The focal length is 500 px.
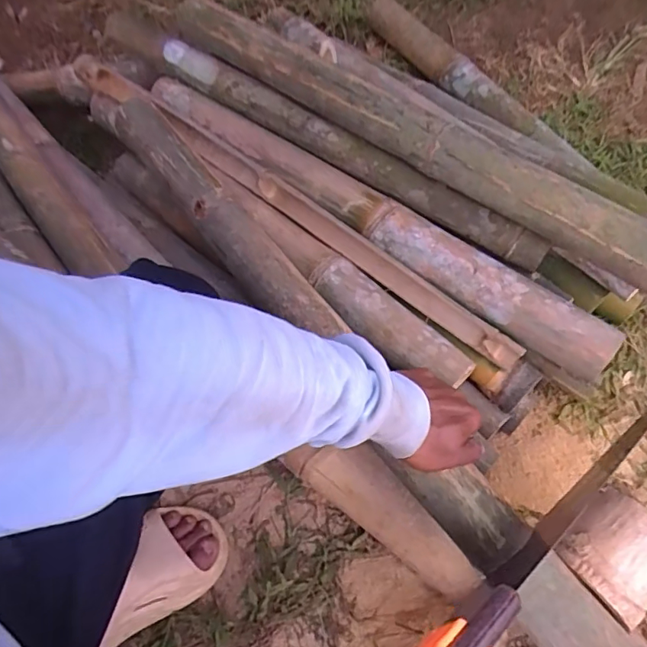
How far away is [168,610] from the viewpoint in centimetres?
58.2

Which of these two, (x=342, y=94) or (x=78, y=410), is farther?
(x=342, y=94)

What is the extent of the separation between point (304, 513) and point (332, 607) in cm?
11.1

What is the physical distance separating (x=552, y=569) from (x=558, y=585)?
13mm

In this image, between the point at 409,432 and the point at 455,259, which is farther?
the point at 455,259

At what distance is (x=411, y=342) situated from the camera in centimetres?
54.1

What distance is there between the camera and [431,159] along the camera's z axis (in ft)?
1.81

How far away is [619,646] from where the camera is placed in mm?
395

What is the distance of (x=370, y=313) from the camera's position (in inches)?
22.17

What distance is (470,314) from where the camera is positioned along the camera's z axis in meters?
0.55

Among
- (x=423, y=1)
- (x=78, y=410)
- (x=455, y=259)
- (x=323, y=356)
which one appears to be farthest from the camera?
(x=423, y=1)

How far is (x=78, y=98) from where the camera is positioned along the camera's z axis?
2.919 feet

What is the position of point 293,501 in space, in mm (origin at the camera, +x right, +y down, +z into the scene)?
(-39, 230, 648)

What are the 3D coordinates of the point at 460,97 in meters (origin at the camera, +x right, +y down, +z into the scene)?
(0.216, -0.357, 0.791)

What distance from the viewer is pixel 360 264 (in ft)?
1.99

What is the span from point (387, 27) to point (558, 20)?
12.04 inches

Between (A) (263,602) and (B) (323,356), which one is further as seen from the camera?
(A) (263,602)

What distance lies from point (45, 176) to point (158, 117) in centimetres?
17.6

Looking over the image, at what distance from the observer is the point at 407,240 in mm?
578

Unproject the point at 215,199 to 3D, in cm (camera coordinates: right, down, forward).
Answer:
(-12.6, -14.4, 58.4)

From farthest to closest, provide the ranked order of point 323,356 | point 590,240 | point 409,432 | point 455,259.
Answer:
point 455,259 > point 590,240 > point 409,432 > point 323,356

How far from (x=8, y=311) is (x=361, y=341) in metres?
0.27

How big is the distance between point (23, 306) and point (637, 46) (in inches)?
37.85
